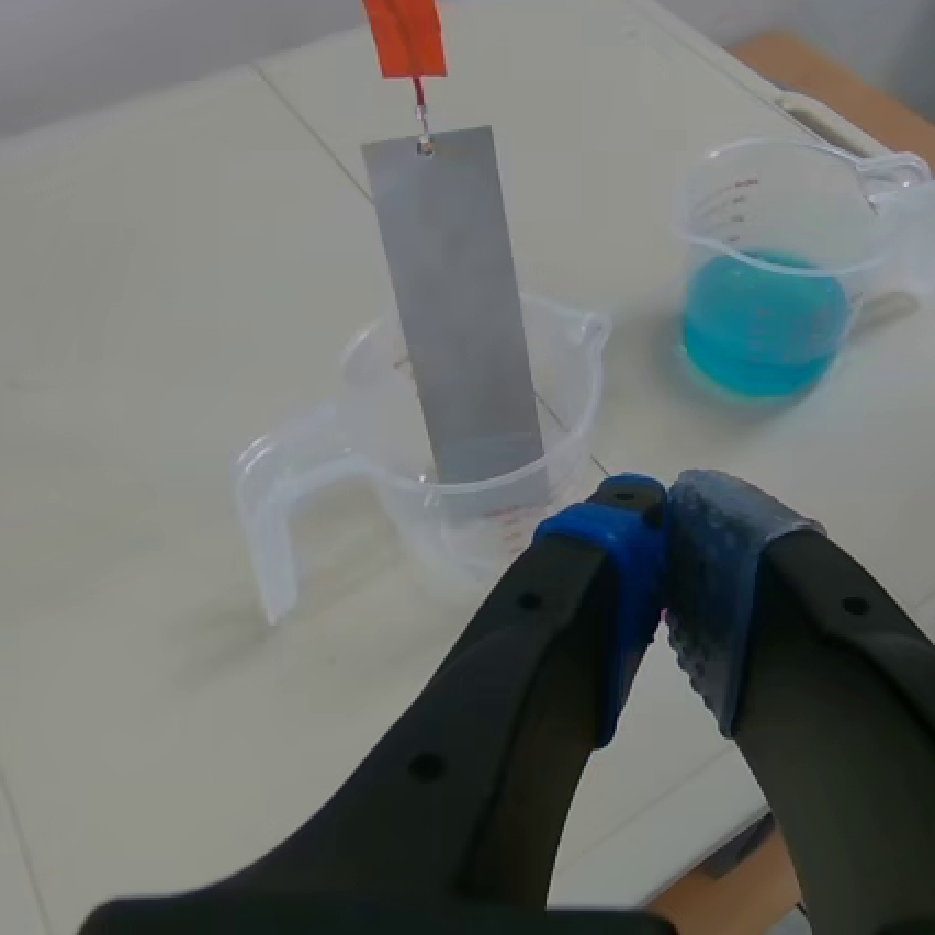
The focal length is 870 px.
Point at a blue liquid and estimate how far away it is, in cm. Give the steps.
Position in the image: (764, 334)
Opposite edges: (685, 314), (837, 346)
Size in pixels = √((837 − 685)² + (346 − 314)²) = 155 px
Physical size ≈ 7.0 cm
Distance from the camera = focal length × physical size / size in pixels = 870 × 7.0 / 155 = 39.3 cm
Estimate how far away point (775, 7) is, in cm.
98.5
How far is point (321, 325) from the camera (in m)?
0.42
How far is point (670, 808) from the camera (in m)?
0.30
